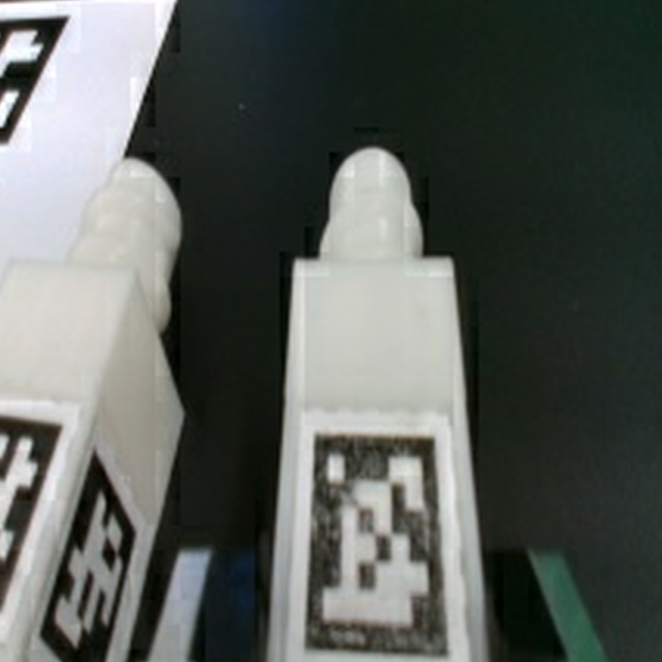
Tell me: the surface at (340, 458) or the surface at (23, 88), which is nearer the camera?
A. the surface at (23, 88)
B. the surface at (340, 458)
B
